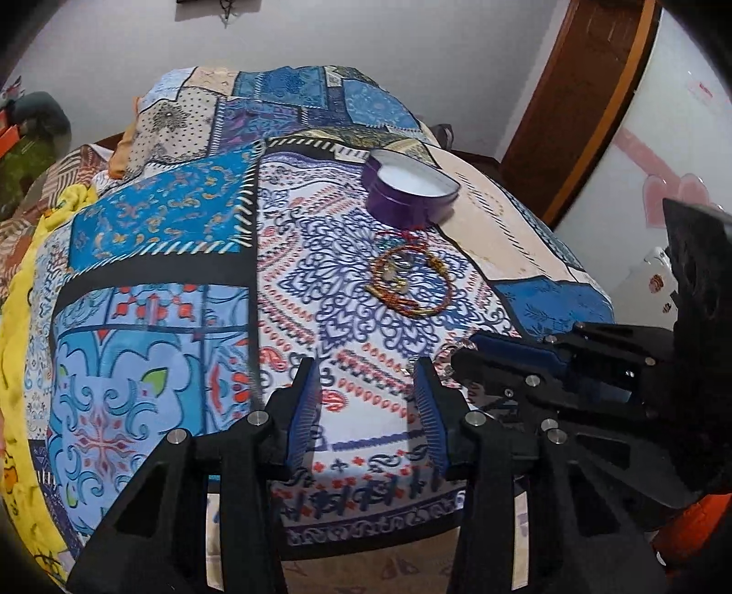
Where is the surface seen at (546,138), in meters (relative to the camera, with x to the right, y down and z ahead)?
(1.252, -1.085, 1.436)

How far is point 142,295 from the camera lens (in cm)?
12.9

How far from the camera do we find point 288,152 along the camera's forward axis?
256 millimetres

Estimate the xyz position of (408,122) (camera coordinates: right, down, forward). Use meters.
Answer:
(0.113, -0.463, 0.650)

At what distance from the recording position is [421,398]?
0.102m

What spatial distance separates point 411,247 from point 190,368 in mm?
178

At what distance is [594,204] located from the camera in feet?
2.781

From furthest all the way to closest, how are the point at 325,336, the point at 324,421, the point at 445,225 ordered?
the point at 445,225, the point at 325,336, the point at 324,421

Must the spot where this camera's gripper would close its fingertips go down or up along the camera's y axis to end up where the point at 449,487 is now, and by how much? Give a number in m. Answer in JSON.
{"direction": "down", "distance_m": 0.048}

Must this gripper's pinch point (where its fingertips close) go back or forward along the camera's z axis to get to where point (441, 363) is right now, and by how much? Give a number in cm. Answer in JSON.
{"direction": "forward", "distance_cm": 2.2}

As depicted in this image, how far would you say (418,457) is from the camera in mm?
110

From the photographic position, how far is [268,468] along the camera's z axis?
0.199 ft

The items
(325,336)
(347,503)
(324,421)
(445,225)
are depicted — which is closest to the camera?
(347,503)

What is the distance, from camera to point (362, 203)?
0.248m

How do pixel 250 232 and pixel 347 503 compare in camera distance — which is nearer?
pixel 347 503

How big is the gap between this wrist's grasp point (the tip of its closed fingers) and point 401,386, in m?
0.023

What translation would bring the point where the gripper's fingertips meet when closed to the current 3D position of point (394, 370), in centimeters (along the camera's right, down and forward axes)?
(1.5, 0.6, 1.5)

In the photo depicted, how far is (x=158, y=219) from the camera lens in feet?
0.620

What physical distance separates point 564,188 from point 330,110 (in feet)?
3.327

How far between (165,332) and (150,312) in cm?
1.6

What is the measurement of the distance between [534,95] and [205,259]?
7.576 feet

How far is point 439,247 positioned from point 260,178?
0.563ft

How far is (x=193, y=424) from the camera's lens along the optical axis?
0.361ft

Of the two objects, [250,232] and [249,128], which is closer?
[250,232]

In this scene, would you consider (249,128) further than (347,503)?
Yes

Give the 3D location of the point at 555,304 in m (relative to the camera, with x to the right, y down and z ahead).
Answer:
(0.149, 0.008, 0.186)

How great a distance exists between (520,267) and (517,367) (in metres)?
0.154
